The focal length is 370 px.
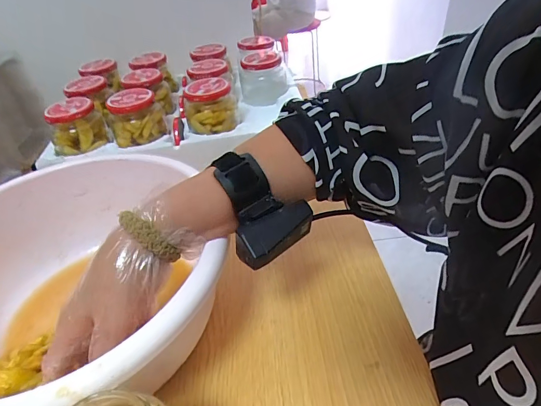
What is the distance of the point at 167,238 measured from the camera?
0.928ft

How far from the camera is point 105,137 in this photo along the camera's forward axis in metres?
0.59

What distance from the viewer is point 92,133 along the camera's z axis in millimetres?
557

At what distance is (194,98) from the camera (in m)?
0.54

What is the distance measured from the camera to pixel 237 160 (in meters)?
0.31

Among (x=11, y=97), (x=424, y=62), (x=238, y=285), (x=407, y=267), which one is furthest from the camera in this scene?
(x=407, y=267)

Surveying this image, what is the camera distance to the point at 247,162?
30.6 centimetres

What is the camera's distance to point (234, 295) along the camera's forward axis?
429mm

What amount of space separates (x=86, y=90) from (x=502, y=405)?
2.174ft

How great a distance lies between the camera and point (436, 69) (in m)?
0.27

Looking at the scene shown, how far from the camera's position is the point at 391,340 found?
35.9cm

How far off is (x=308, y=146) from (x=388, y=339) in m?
0.20

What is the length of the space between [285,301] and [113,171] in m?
0.26

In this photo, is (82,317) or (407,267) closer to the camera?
(82,317)

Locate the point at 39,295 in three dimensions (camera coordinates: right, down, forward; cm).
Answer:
(-27.0, 10.8, 43.1)

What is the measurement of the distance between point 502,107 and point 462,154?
41mm

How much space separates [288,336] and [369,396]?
93 millimetres

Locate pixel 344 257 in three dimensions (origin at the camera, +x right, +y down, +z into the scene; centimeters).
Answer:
(9.0, 6.6, 44.8)

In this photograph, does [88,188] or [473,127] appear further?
[88,188]

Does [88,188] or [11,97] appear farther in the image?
[11,97]

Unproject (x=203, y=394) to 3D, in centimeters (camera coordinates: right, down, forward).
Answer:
(-6.2, 17.7, 34.1)

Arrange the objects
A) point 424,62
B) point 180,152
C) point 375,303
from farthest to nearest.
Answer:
point 180,152
point 375,303
point 424,62

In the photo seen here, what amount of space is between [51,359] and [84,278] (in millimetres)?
73
